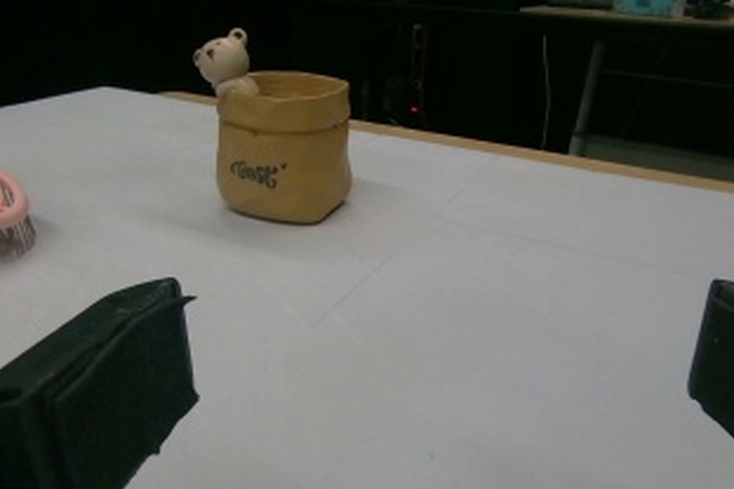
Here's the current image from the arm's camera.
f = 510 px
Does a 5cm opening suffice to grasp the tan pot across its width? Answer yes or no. No
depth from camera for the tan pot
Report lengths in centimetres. 29.7
